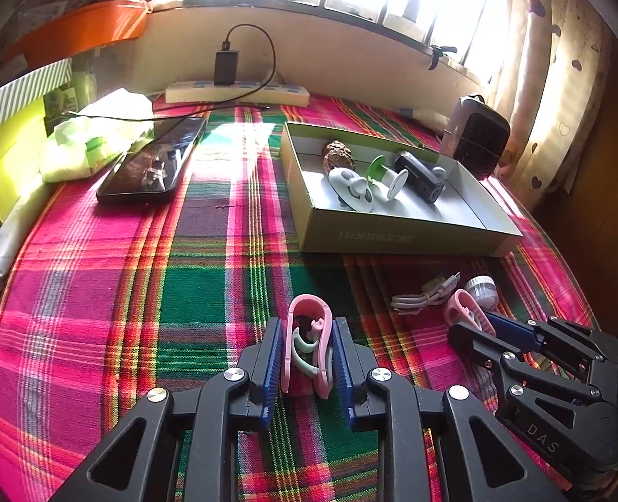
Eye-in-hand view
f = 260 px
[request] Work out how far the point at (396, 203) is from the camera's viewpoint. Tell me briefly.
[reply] The distance from the camera to the point at (396, 203) is 237 mm.
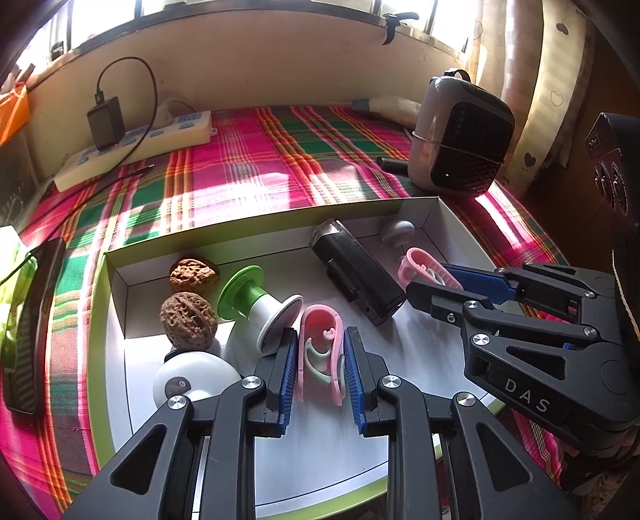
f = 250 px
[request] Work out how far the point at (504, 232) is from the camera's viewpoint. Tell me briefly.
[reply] The distance from the camera to the point at (504, 232) is 234 mm.
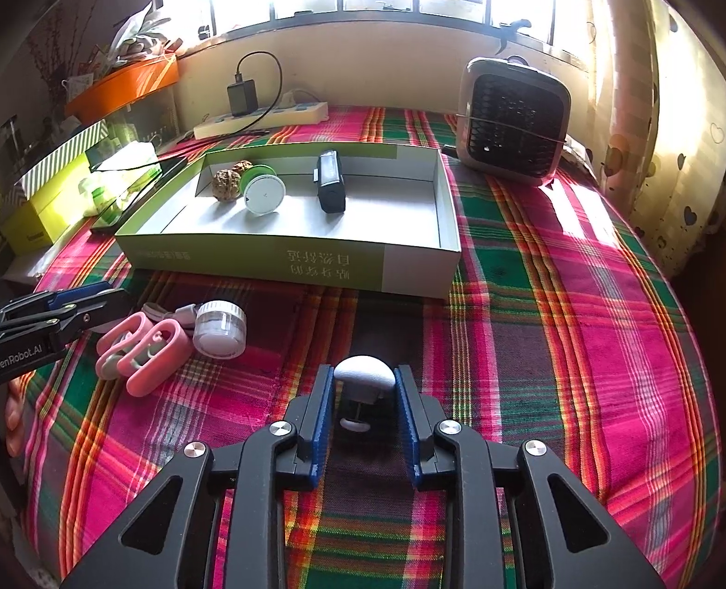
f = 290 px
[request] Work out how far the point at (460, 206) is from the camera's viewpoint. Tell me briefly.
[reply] The distance from the camera to the point at (460, 206) is 227 mm.
